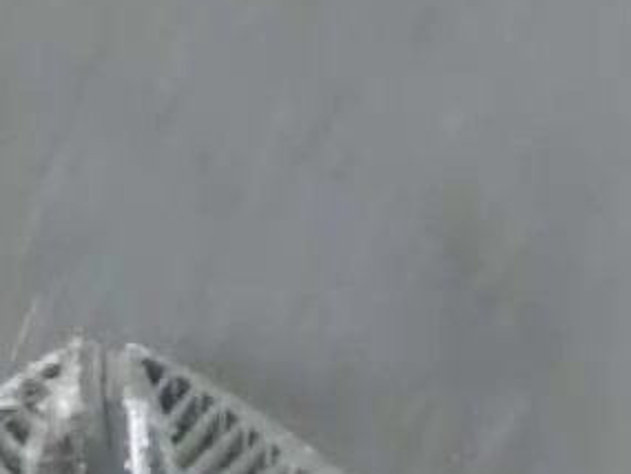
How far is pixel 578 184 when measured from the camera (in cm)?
18.2

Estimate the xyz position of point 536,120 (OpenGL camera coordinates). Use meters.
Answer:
(0.038, 0.020, -0.181)

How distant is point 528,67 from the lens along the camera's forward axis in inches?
7.16

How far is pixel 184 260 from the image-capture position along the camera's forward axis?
0.15 meters

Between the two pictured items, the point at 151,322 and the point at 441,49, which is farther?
the point at 441,49

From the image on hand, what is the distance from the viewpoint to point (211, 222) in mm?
155

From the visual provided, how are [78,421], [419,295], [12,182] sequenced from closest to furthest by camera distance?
[78,421] → [12,182] → [419,295]

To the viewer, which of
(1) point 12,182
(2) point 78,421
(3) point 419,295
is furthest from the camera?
(3) point 419,295

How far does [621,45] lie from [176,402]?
11.4 centimetres

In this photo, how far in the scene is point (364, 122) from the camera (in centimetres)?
16.8

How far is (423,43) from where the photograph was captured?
0.573ft

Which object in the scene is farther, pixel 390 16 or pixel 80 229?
pixel 390 16

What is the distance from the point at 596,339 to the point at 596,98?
0.04 metres

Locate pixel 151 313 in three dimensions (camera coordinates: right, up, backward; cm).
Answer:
(-2.4, -1.1, -14.9)

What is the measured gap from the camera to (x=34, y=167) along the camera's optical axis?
0.476ft

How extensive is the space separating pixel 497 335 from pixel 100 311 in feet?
0.22

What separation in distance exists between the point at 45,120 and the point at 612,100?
101 mm

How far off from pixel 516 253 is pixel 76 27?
0.08m

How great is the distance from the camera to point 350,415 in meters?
0.16

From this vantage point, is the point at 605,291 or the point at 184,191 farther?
the point at 605,291

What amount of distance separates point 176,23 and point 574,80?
73 mm

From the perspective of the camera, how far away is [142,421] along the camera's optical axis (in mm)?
115

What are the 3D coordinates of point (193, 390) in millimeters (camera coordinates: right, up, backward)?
(-14, -18, -116)
